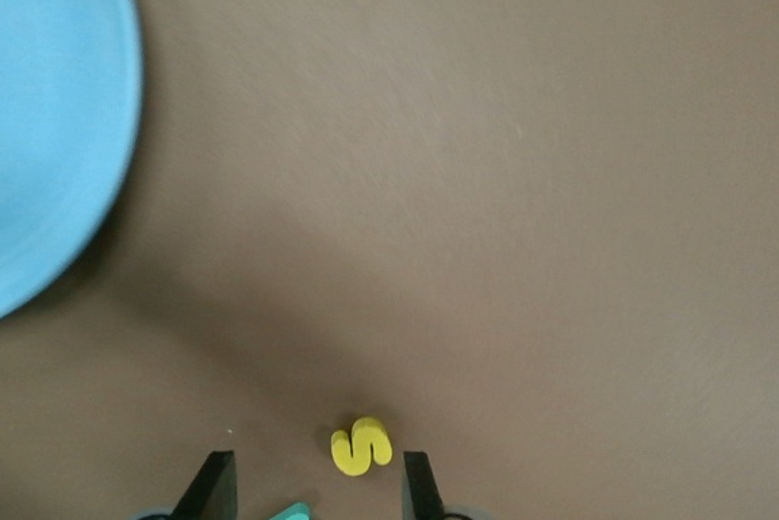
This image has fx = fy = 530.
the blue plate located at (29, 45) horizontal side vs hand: left
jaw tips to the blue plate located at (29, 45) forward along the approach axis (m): 0.03
